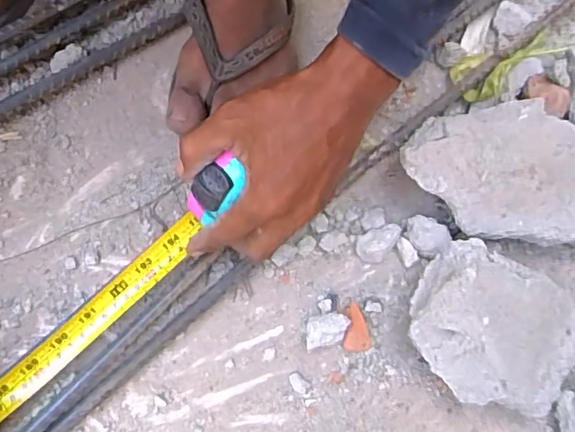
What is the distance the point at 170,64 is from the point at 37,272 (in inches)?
8.39

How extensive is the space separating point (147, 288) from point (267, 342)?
0.320 ft

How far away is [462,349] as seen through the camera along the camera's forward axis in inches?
14.69

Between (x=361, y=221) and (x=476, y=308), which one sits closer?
(x=476, y=308)

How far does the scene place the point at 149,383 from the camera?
0.374 meters

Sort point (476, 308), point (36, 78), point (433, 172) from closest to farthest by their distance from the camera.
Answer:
point (476, 308) < point (433, 172) < point (36, 78)

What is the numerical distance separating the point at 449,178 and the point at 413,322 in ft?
0.357

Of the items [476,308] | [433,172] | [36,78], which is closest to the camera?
[476,308]

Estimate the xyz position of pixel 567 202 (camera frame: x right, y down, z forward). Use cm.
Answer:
(20.2, -1.0, 41.5)

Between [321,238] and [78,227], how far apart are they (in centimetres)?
19.2

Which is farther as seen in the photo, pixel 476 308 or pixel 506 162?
pixel 506 162

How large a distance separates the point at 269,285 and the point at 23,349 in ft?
0.616

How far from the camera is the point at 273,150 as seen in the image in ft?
0.971

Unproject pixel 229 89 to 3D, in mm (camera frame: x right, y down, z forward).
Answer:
(-48, -103, 429)

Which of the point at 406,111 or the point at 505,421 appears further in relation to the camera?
the point at 406,111

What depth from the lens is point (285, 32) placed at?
0.457 meters

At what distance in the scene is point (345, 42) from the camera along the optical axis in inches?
11.39

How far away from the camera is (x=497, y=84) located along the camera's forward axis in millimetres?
463

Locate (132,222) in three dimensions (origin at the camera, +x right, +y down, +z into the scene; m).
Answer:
(-0.125, 0.005, 0.414)

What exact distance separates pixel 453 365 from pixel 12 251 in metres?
0.334

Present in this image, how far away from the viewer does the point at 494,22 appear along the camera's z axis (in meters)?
0.523

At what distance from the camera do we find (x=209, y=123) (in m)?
0.301

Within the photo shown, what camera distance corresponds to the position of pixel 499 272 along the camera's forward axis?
1.243 ft
